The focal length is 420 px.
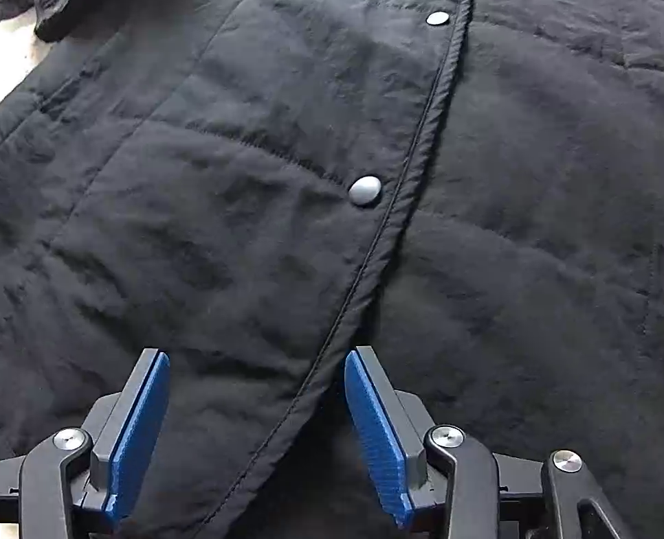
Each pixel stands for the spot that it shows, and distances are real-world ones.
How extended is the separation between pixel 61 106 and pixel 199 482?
24.6cm

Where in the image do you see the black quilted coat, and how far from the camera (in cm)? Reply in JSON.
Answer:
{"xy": [396, 179], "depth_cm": 18.3}

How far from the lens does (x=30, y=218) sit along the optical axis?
192mm

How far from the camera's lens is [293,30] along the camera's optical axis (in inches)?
9.37

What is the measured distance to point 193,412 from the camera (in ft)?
0.48

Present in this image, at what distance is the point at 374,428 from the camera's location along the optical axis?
9.3 centimetres

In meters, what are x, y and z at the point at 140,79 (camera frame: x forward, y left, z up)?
(0.227, 0.116, 0.119)

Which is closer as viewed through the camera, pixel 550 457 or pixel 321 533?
pixel 550 457

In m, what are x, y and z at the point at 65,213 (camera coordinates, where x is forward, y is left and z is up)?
(0.190, 0.138, 0.029)

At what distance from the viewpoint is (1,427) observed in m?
0.13

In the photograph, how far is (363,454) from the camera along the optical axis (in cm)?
13.9

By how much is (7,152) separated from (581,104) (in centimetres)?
34.4

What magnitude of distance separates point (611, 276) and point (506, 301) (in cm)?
5.2

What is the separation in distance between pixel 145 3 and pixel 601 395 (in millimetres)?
401

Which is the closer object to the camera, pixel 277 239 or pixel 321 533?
pixel 321 533

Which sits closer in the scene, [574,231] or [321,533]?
[321,533]

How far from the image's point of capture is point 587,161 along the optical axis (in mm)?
177

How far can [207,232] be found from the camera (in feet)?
0.58
